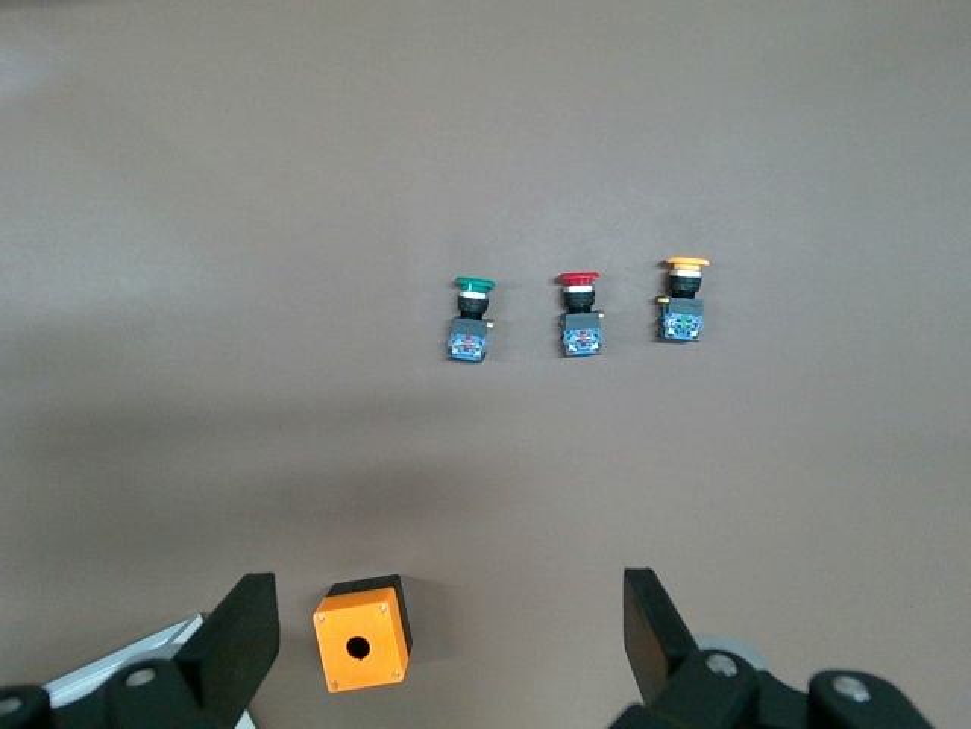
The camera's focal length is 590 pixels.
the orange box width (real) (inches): 3.3
